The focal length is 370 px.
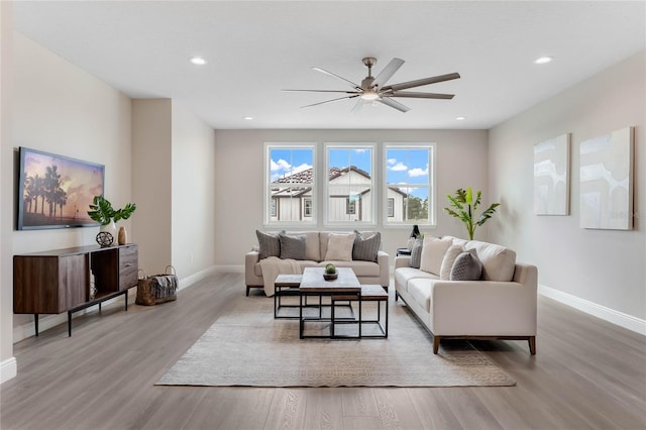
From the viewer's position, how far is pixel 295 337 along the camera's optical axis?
138 inches

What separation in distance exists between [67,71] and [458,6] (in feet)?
13.5

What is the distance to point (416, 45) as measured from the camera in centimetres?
370

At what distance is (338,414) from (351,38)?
10.3 feet

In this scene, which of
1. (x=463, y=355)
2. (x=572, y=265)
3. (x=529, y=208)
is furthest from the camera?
(x=529, y=208)

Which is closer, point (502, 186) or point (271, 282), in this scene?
point (271, 282)

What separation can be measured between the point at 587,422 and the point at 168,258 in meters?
5.11

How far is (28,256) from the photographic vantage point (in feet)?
10.9

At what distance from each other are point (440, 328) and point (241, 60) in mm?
3361

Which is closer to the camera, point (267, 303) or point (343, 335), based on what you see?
point (343, 335)

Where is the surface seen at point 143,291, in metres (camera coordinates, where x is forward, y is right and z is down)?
(4.76, -2.29, 0.98)

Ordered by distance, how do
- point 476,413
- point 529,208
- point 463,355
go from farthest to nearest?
1. point 529,208
2. point 463,355
3. point 476,413

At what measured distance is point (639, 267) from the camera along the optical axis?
12.5 feet

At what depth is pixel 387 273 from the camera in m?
5.55

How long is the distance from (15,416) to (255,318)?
89.3 inches

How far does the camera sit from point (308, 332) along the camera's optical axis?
3.65m

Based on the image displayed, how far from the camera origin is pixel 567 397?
7.83ft

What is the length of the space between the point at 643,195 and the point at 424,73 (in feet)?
8.55

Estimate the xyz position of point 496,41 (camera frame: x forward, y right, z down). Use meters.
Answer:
(3.57, 1.66, -1.66)

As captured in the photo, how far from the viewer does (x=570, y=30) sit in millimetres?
3344

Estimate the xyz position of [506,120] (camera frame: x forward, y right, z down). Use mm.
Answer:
(6715, 3311, -1706)

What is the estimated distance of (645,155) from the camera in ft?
12.2

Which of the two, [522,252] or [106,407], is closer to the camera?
[106,407]
